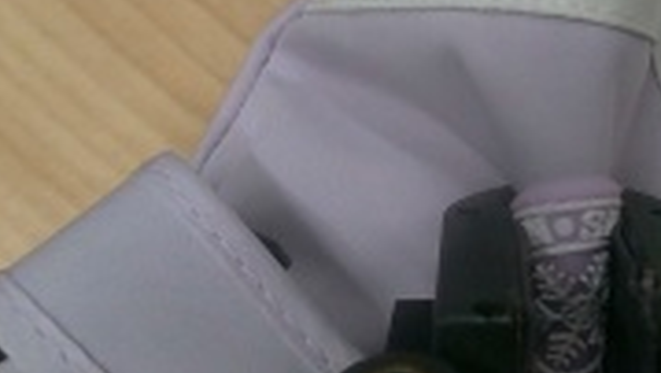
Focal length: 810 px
pixel [607, 142] z-depth (inches) = 4
depth at pixel [614, 27] (inches) = 4
pixel [511, 341]-to-pixel [12, 75] depth gap (inches) = 5
pixel [393, 145] depth from viewpoint (inches) = 5
estimated 3D distance, pixel [511, 341] to pixel [607, 142] (inches) = 2
viewer distance to pixel [153, 131] (inches) = 7
sensor-to-pixel [20, 5] distance (inches) = 8
